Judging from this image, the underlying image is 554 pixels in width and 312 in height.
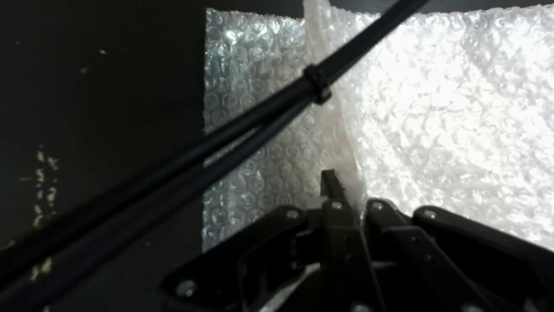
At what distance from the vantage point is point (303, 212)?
123 millimetres

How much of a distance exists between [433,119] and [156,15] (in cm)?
19.7

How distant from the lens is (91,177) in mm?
202

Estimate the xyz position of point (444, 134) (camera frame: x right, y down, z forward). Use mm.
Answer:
(107, -14, 205)

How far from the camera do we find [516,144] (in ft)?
0.677

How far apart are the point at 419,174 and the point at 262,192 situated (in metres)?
0.100

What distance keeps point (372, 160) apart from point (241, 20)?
0.410 ft

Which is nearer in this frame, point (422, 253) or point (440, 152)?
point (422, 253)

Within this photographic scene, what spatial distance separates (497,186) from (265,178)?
0.489 ft

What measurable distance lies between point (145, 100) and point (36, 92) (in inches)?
2.69

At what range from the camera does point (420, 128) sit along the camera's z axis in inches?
8.10

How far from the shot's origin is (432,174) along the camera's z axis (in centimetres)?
20.2

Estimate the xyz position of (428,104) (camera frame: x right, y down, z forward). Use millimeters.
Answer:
(97, -35, 207)

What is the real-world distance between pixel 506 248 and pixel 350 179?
0.231 feet

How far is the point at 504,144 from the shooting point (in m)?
0.206

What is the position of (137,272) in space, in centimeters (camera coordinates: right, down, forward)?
(-8.9, 7.2, 19.9)

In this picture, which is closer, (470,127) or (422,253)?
(422,253)

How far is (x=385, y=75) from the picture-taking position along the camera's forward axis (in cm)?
20.5

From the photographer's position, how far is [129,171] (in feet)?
0.672

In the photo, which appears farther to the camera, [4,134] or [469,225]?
[4,134]

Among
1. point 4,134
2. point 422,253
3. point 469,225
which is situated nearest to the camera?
point 422,253

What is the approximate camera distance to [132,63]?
0.211 m

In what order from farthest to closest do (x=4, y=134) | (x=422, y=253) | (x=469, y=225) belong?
1. (x=4, y=134)
2. (x=469, y=225)
3. (x=422, y=253)
